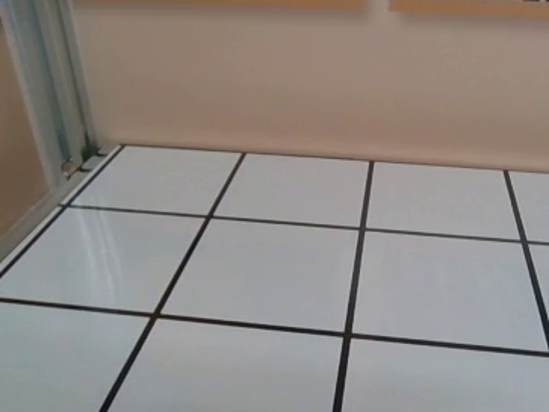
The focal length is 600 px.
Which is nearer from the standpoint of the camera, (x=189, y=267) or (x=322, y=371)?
(x=322, y=371)

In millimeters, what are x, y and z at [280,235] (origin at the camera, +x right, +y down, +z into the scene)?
(4, 19, 373)

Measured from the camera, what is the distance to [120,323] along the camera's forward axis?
0.31 metres

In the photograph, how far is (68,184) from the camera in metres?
0.44

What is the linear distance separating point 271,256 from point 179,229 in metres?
0.07

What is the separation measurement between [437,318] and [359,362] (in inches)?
2.09

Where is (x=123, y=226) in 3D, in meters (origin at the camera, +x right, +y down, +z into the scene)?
(-0.096, 0.014, 0.388)

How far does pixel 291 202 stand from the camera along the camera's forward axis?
0.41 meters

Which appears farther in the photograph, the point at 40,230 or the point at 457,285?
the point at 40,230

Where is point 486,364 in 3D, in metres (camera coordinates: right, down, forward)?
(0.099, 0.074, 0.269)

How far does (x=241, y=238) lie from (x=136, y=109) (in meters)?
0.21

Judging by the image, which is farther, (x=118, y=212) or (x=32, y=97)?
(x=32, y=97)

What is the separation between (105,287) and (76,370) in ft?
0.21

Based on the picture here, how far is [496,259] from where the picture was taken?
0.34 metres

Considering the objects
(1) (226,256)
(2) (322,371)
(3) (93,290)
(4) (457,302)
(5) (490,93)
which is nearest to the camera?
(2) (322,371)

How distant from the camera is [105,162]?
0.47 meters

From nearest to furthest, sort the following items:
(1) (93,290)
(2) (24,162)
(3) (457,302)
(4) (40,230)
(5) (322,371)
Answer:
(5) (322,371) → (3) (457,302) → (1) (93,290) → (4) (40,230) → (2) (24,162)

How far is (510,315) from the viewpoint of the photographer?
299 millimetres

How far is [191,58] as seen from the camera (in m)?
0.49

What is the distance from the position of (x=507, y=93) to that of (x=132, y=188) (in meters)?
0.29

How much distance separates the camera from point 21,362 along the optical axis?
0.28 m

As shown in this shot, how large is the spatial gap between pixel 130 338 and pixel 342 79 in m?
0.27

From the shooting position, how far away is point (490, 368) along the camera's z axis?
26.7 cm
